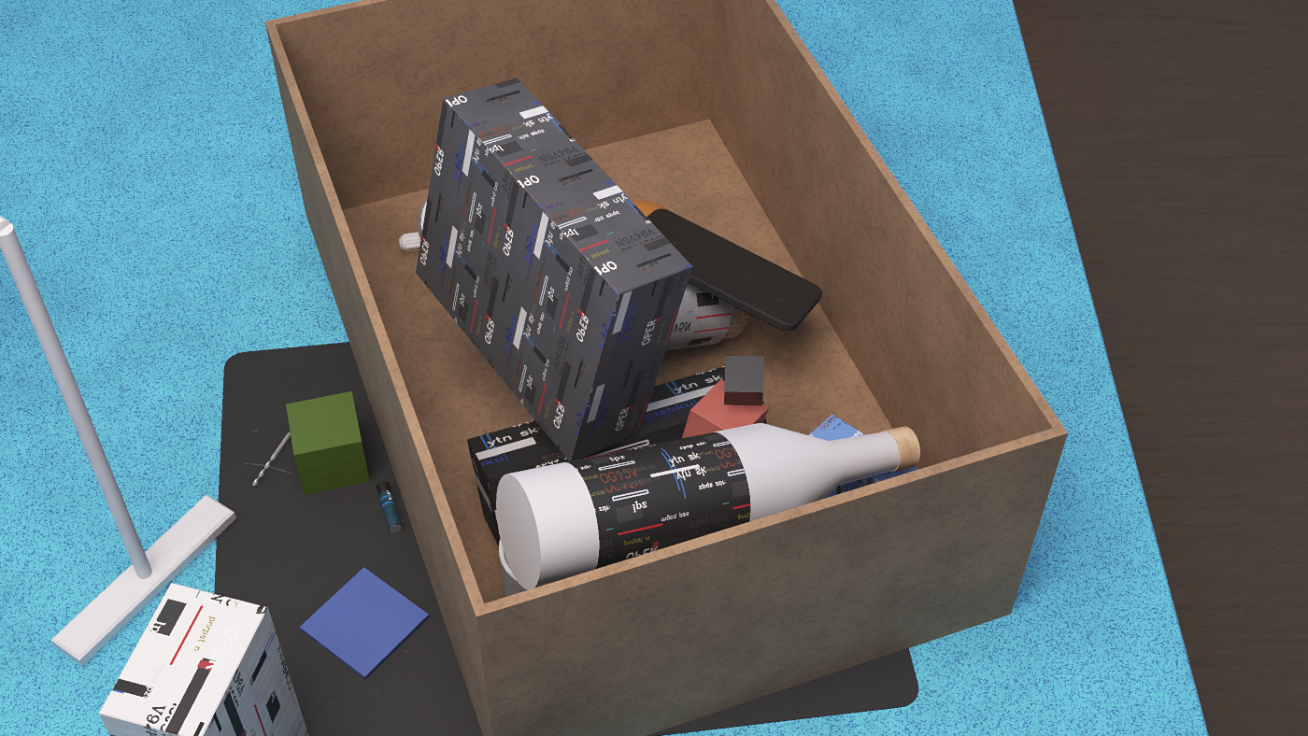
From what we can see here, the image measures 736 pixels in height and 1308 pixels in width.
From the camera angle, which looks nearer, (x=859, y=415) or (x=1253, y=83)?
(x=859, y=415)

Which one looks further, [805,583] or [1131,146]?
[1131,146]

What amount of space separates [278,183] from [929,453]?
25.96 inches

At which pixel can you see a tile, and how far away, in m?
[364,623], 1.235 m

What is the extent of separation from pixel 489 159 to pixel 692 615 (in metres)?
0.343

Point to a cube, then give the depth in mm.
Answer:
(743, 380), 1190 mm

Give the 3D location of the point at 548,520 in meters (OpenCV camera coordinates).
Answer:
(-0.066, 0.095, 1.041)

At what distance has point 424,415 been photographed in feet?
4.486

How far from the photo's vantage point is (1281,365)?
249.1 cm

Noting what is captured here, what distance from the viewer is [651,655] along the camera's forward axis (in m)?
1.100

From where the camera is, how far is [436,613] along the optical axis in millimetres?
1247

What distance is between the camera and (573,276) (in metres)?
1.118

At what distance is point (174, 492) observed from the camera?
4.327 feet

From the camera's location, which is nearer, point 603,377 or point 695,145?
point 603,377

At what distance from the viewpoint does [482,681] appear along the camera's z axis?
1.067 m

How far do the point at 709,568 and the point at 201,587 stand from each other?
1.432 feet

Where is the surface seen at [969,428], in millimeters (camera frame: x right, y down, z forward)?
(230, 44, 1214)

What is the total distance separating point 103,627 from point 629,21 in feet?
2.225

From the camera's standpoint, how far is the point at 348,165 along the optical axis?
1.487 meters
